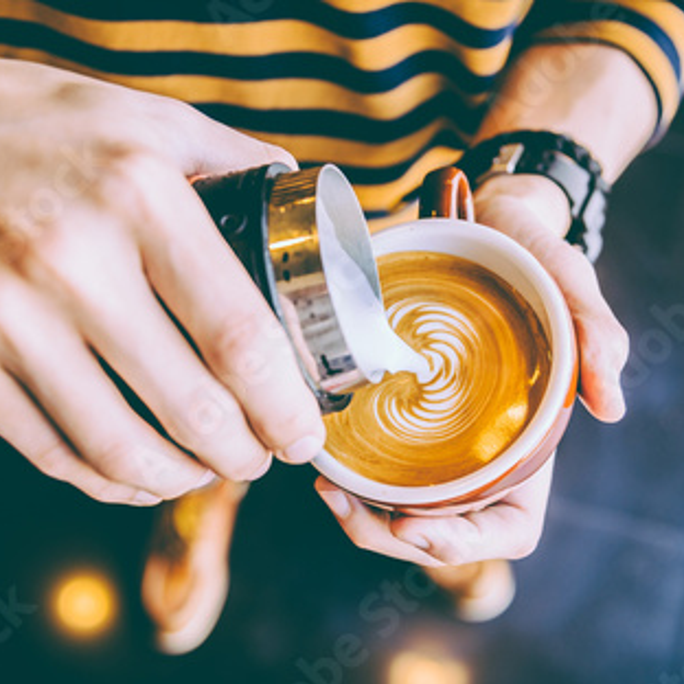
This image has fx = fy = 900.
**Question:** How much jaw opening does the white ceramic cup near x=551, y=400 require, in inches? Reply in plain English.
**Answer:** The span of the white ceramic cup near x=551, y=400 from edge to edge is 3.7 inches.

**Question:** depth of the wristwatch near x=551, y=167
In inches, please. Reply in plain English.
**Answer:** Looking through the camera, the wristwatch near x=551, y=167 is about 15.4 inches away.

